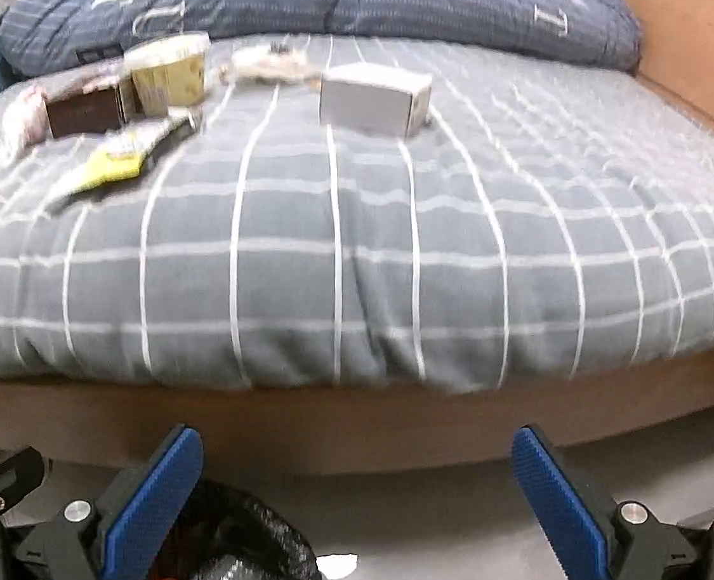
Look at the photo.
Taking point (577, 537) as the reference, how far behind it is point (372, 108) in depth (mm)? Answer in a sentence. It's 201 millimeters deeper.
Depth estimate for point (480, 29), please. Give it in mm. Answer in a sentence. It's 775 millimeters away.
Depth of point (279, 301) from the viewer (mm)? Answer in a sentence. It's roughly 176 millimeters from the lens.
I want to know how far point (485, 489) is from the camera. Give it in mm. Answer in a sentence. Point (485, 489) sits about 570 millimeters away.
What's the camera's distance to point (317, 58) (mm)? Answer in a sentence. I'd estimate 518 millimeters.
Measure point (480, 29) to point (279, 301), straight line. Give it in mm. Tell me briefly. Close to 947 millimeters.
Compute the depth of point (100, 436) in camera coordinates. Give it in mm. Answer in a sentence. It's 270 millimeters away.
